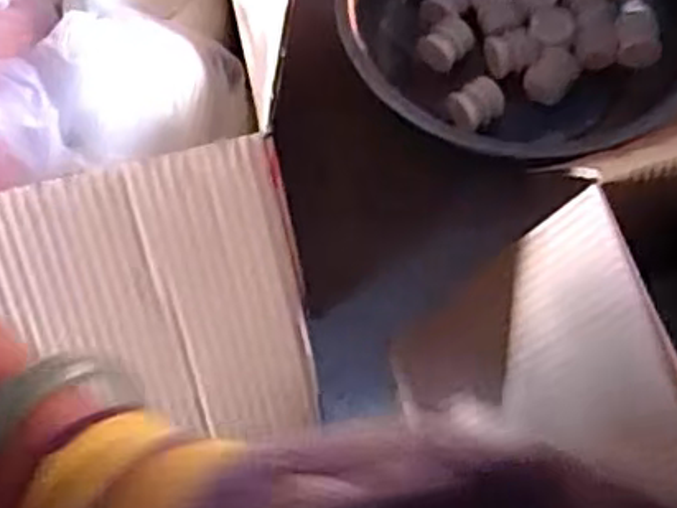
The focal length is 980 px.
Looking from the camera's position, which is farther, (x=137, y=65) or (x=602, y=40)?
(x=602, y=40)

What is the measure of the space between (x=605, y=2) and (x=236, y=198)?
1.647 feet

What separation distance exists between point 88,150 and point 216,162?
2.82 inches

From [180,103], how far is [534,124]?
423 mm

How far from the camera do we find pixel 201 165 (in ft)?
1.86

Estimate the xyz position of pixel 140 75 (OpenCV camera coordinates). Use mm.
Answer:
(-117, -106, 582)

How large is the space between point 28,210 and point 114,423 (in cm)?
35.1

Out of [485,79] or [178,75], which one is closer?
[178,75]

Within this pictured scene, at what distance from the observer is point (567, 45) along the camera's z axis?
914mm

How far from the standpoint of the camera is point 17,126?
558mm

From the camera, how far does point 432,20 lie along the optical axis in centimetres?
95.8

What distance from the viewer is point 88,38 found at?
0.54 metres

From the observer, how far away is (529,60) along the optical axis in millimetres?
923

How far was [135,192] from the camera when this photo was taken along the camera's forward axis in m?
0.57

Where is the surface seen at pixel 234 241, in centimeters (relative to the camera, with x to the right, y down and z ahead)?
(-6.2, -0.8, 58.3)

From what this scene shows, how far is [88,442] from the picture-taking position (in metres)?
0.24

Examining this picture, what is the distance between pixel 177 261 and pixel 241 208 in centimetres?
5.0

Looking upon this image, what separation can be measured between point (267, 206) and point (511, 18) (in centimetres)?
46.9

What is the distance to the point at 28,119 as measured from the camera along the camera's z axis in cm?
55.3

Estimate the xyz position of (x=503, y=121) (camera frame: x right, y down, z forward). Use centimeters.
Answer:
(15.8, -12.7, 92.7)
